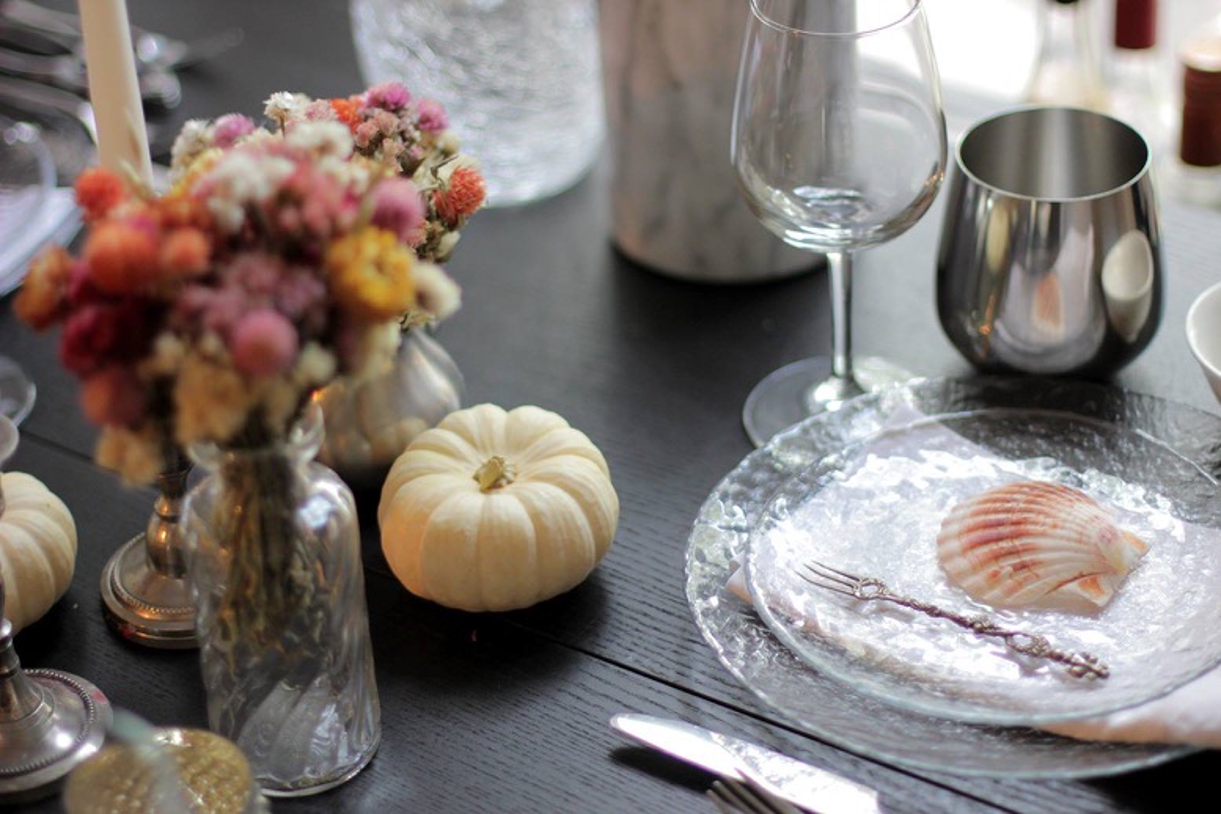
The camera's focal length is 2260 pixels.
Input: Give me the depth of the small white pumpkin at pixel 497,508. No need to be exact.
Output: About 0.92 m
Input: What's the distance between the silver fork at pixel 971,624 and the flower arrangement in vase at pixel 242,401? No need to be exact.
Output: About 0.32 m
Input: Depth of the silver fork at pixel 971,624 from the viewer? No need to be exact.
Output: About 0.89 m
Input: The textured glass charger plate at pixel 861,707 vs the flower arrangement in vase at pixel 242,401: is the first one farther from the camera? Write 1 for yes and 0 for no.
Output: 1
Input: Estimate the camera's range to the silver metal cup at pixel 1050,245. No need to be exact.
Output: About 0.99 m
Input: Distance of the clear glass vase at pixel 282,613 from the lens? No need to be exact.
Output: About 0.83 m
